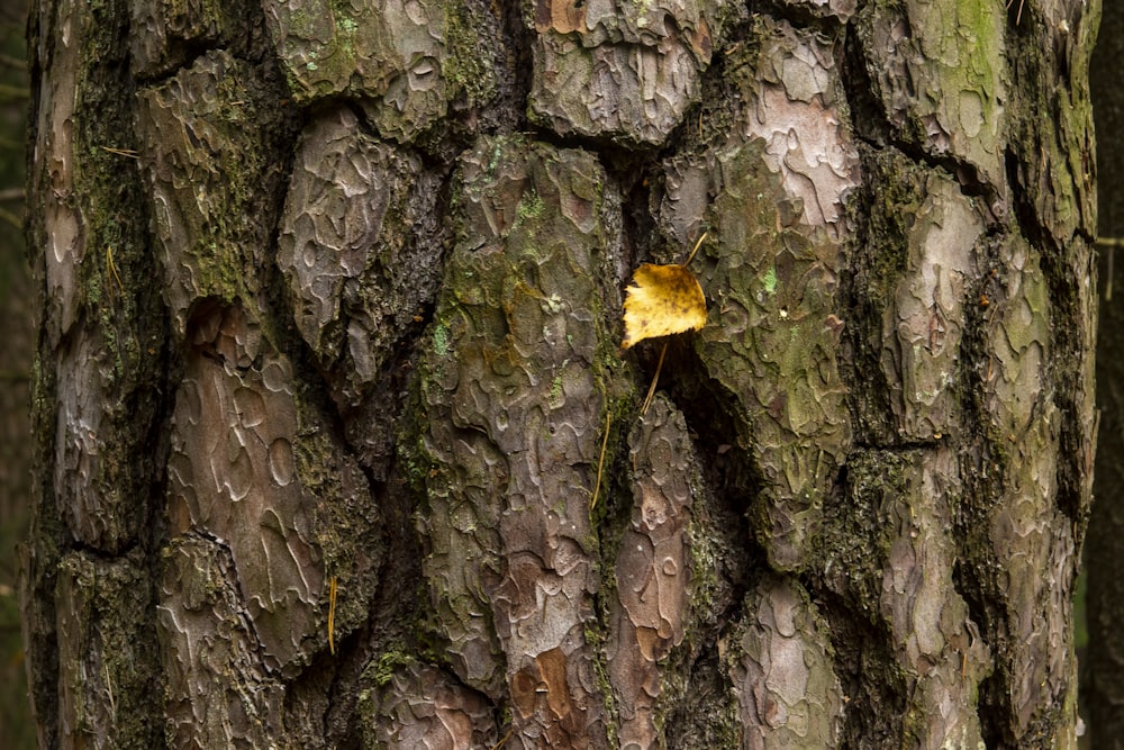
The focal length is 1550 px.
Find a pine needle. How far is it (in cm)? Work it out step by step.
Position in the image: (601, 459)
Edge pixels: (591, 509), (609, 412)
Apparent size = sqrt((609 - 591)^2 + (509 - 412)^2) = 99 px
Actual size ≈ 4.7 cm
Depth = focal length * actual size / apparent size = 1550 * 4.7 / 99 = 73.6 cm
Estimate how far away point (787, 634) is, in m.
0.750
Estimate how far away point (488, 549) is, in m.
0.720
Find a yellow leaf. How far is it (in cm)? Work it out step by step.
Position in the image: (662, 303)
Edge pixels: (625, 324), (698, 282)
Apparent size = sqrt((698 - 625)^2 + (324 - 282)^2) = 84 px
Actual size ≈ 4.0 cm
Depth = focal length * actual size / apparent size = 1550 * 4.0 / 84 = 73.8 cm
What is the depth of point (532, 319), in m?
0.718
